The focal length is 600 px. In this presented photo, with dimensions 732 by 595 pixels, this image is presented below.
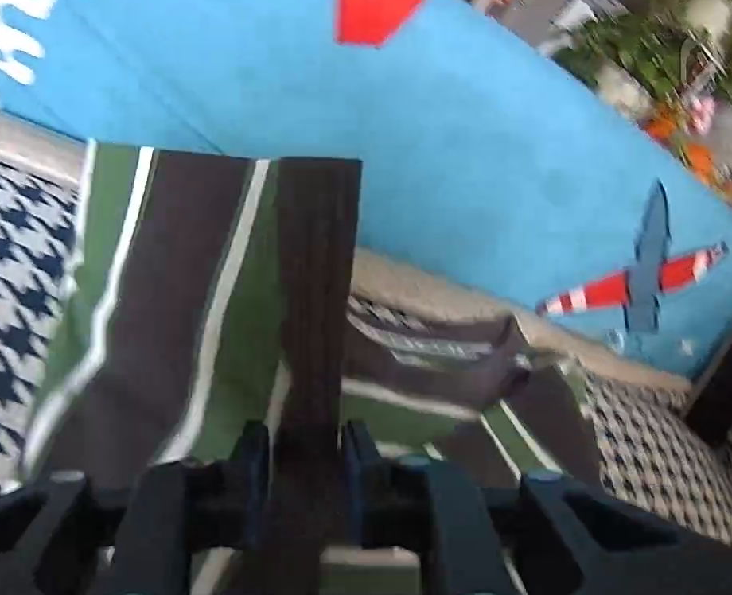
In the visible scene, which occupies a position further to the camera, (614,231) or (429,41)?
(614,231)

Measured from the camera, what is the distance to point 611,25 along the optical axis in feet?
4.473

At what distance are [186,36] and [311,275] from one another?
0.209 m

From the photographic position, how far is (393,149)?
33.0 centimetres

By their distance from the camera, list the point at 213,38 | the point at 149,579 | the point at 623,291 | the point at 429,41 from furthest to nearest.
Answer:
the point at 623,291, the point at 429,41, the point at 213,38, the point at 149,579

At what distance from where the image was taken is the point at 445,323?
36.0 centimetres

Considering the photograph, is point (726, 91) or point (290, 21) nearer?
point (290, 21)

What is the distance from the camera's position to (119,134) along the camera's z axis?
0.935 ft

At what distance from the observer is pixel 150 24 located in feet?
0.863

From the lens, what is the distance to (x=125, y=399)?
189 mm

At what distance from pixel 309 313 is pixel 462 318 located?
0.826 feet

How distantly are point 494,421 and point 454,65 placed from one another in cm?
19.9

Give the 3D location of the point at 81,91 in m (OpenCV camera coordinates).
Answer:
(-0.145, -0.108, 0.268)

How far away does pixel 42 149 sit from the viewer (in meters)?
0.261

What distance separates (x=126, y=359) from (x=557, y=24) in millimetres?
1765

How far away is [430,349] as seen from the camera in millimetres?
337

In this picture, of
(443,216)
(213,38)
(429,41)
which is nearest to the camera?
(213,38)

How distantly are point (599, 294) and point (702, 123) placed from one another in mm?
1220

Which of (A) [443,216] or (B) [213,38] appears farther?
(A) [443,216]

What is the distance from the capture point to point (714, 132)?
4.311 ft

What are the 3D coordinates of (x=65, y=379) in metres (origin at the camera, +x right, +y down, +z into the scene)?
(-0.107, 0.030, 0.192)

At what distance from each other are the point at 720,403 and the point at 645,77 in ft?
3.557

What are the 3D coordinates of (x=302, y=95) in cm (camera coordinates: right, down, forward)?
(-3.2, -10.8, 30.3)
